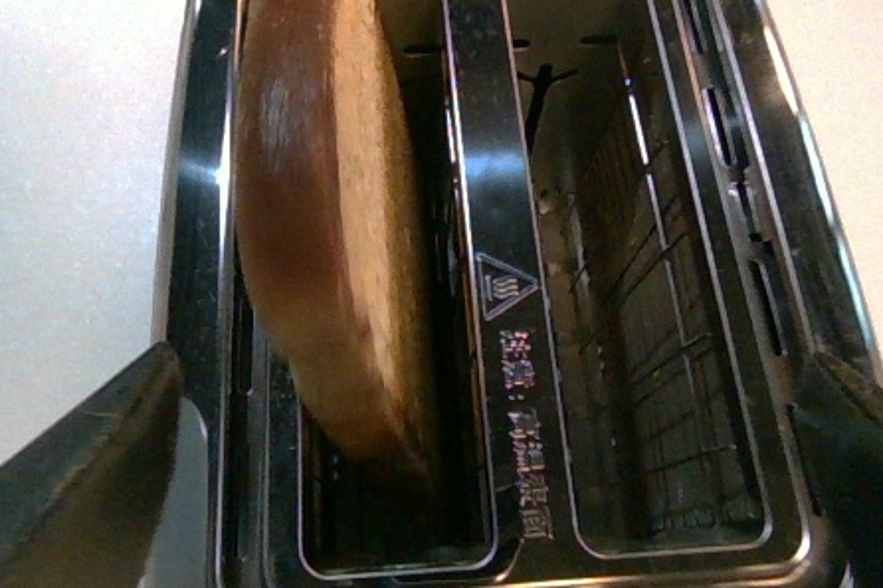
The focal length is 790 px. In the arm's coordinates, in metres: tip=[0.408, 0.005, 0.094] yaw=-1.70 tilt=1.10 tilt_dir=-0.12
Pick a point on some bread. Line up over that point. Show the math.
Bread: pixel (331, 248)
Where the gripper would land: (461, 486)
Error right in the image ~ -0.023 m
Error up in the image ~ 0.029 m
Image right, in the arm's axes = (cos(yaw), sin(yaw)) = (cos(-1.70), sin(-1.70)) = (-0.129, -0.992)
Image up, in the arm's axes = (-sin(yaw), cos(yaw)) = (0.992, -0.129)
Move = error right * image right + error up * image up = -0.023 * (-0.129, -0.992) + 0.029 * (0.992, -0.129) = (0.032, 0.019) m
Target = tip + move = (0.408, 0.005) + (0.032, 0.019) = (0.440, 0.024) m
Distance to move = sqrt(0.032**2 + 0.019**2) = 0.037 m
Lined up before moving (within 0.02 m)? 0.037 >= 0.02, so no
